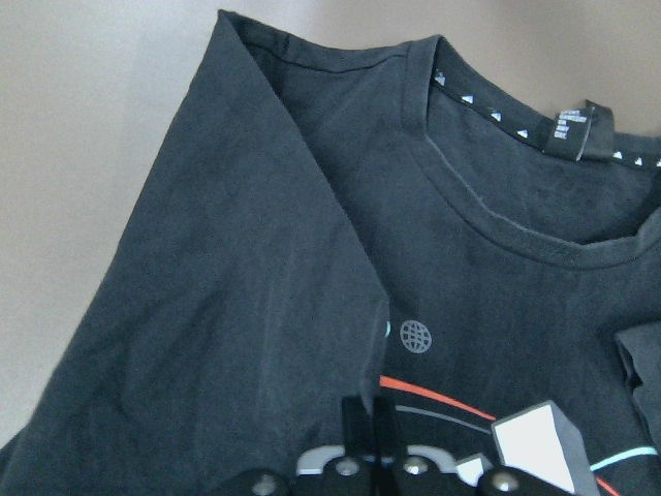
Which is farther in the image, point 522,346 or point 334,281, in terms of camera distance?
point 522,346

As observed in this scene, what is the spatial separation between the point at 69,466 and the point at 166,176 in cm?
13.0

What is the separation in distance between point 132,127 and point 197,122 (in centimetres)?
3.7

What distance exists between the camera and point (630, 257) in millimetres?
281

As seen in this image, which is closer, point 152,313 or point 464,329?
point 152,313

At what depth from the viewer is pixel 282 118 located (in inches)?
9.67

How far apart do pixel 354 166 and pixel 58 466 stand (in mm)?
201

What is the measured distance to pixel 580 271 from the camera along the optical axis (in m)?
0.277

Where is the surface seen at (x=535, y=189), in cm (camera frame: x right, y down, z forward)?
(12.6, -3.8, 29.6)

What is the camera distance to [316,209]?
231 mm

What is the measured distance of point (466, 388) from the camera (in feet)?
0.821

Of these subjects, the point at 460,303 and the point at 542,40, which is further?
the point at 542,40

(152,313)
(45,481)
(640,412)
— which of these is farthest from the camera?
(640,412)

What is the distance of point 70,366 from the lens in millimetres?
193

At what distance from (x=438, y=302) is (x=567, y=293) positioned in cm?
7.8

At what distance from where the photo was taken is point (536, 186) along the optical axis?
0.973 feet

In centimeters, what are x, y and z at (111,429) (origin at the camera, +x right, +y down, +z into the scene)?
(-9.1, 7.4, 19.9)

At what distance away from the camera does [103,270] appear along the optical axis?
0.223 meters

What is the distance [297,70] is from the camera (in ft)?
0.942

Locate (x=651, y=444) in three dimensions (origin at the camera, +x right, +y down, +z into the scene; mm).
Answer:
(171, 104, 255)

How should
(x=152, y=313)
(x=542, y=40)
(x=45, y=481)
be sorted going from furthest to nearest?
(x=542, y=40) > (x=152, y=313) > (x=45, y=481)

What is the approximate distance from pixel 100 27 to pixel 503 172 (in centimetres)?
24.8

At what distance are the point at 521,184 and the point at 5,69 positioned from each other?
0.293 m
